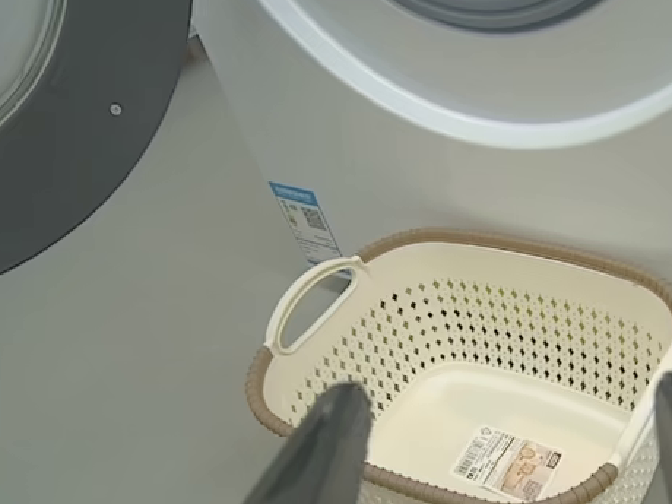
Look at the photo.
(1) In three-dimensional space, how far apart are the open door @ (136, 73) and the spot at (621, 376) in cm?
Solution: 43.8
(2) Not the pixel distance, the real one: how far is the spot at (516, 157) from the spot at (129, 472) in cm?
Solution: 48.3
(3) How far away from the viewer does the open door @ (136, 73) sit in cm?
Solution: 60.3
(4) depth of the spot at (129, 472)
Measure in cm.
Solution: 74.3
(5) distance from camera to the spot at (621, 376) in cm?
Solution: 56.2
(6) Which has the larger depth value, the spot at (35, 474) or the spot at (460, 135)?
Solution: spot at (35, 474)
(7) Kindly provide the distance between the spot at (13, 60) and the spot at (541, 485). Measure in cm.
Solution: 48.0
